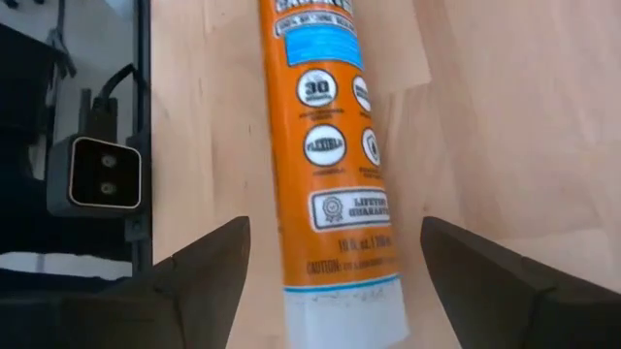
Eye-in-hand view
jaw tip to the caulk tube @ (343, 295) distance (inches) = 1
